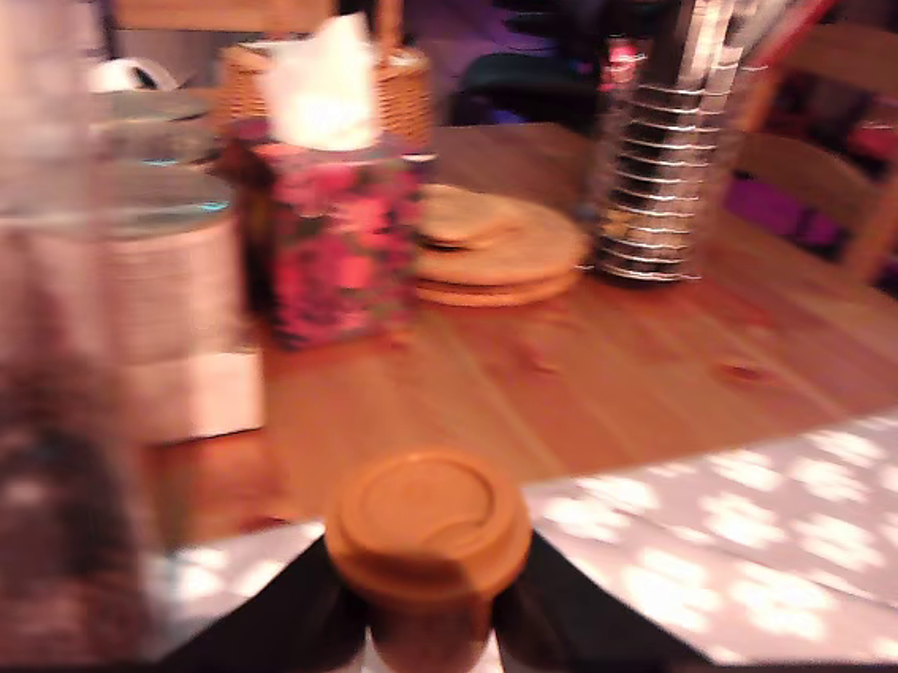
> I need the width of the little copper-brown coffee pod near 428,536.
2.7 cm
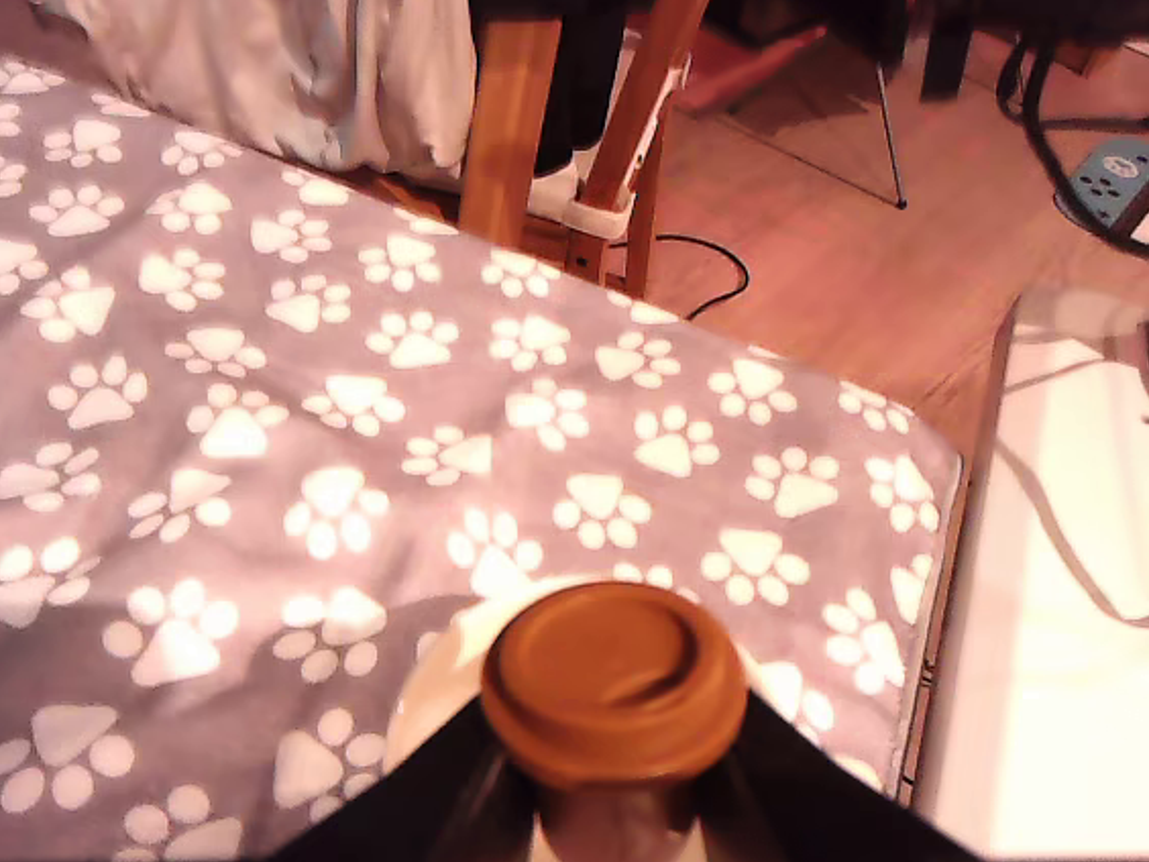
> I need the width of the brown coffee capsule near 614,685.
2.7 cm
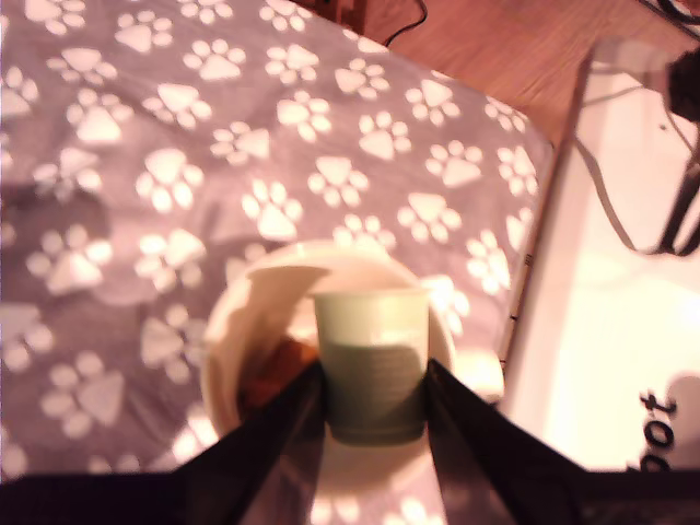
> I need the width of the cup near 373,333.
2.4 cm
